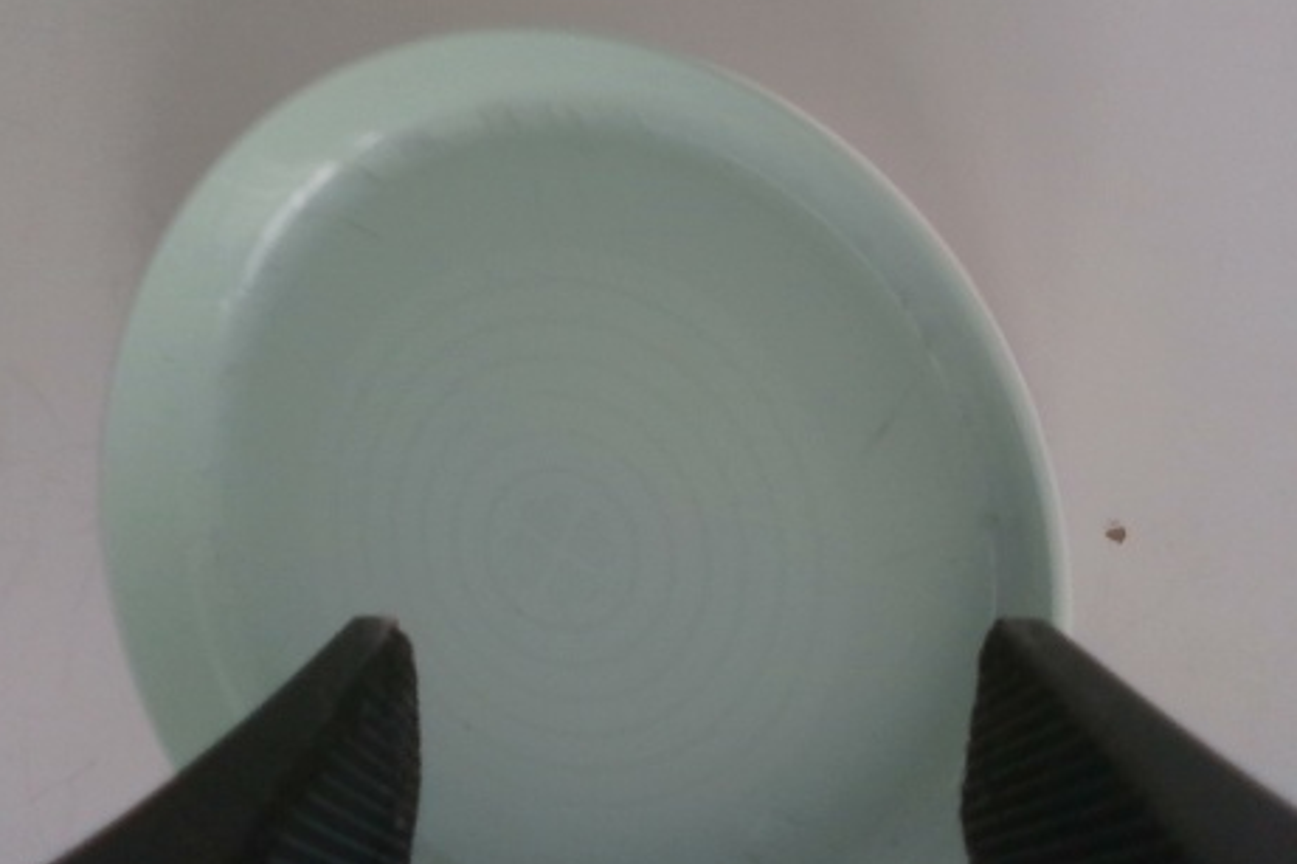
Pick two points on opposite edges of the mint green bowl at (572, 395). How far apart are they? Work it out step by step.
Actual size ≈ 17.2 cm
Edge pixels: (105, 455), (1042, 455)
Apparent size = 1042 - 105 = 937 px
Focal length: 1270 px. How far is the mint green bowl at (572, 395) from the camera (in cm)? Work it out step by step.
Distance = focal length · actual size / apparent size = 1270 · 17.2 / 937 = 23.3 cm
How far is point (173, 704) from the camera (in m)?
0.249
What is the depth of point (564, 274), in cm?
23.6
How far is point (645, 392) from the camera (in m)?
0.241
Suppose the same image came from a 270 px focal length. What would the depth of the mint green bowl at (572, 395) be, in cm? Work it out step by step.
Distance = focal length · actual size / apparent size = 270 · 17.2 / 937 = 5.0 cm
